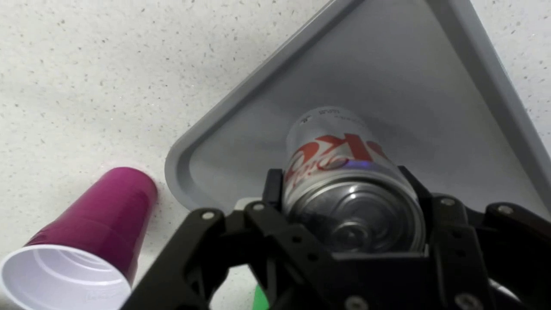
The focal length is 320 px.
Operator: I want to know how far point (503, 39) is from the camera. Give it in m. Digits only.
Robot: 0.269
Operator: Where along the depth axis is point (370, 67), counting from the camera, in m? Digits only.
Robot: 0.279
Operator: Let me know the depth of point (50, 33). Give it in m. Digits only.
Robot: 0.261
Operator: What's the camera's distance to point (91, 142), in m? Digits only.
Robot: 0.312
Operator: Depth difference? point (41, 131) vs. point (357, 261). Give it in m. Digits only.
Robot: 0.209
Operator: What's the as-the-crow-flies distance from point (357, 261) to point (41, 131), in m? Digits only.
Robot: 0.332
